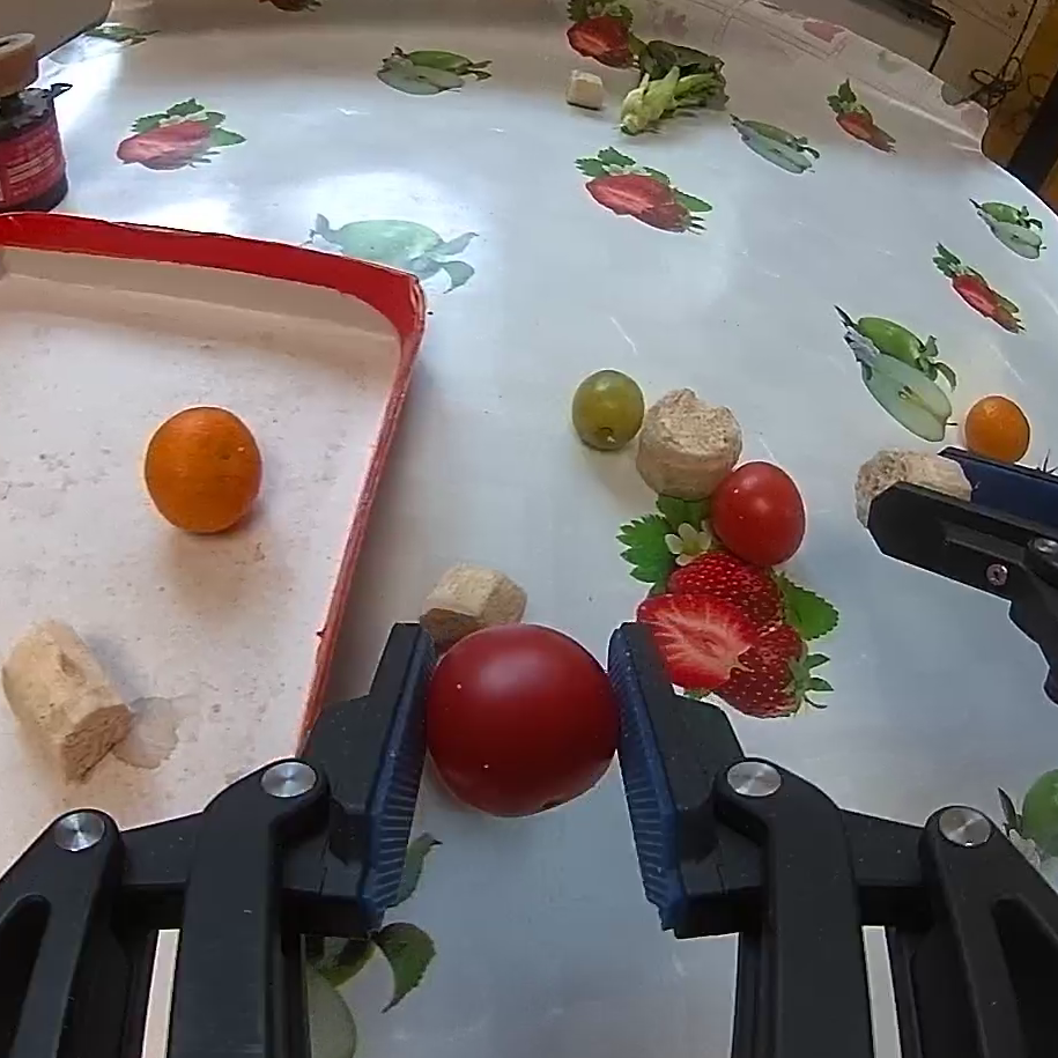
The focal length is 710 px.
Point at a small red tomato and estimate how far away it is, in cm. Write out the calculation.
Pixel: (760, 513)
Edge pixels: (732, 554), (788, 475)
Span in the image = sqrt((788 - 732)**2 + (554 - 475)**2) = 97 px
True span ~ 3.2 cm
Depth = focal length * true span / span in the image = 710 * 3.2 / 97 = 23.4 cm
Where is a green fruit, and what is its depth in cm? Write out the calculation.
Pixel: (607, 411)
Edge pixels: (608, 369), (608, 452)
Span in the image = 452 - 369 = 83 px
True span ~ 2.9 cm
Depth = focal length * true span / span in the image = 710 * 2.9 / 83 = 24.8 cm
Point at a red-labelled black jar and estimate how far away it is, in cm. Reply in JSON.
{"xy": [12, 147], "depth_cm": 24.7}
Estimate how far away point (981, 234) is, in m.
0.499
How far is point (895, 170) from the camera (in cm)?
53.4
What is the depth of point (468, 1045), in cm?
12.6
